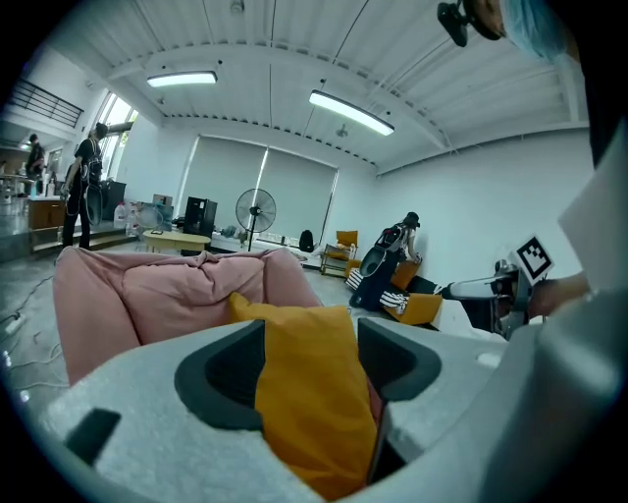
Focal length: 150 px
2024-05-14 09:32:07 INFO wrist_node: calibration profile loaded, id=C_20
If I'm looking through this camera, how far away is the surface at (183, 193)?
2.68 m
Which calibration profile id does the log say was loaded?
The log says the calibration profile loaded was C_20.
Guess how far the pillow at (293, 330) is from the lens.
0.30 m
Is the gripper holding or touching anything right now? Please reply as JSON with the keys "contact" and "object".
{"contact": true, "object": "mustard-yellow cushion"}
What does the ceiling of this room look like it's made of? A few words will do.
White corrugated metal panels
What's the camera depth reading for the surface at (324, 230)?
3.67 m
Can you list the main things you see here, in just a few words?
Gripper, cushion, pink armchair, fan, people, ceiling lights
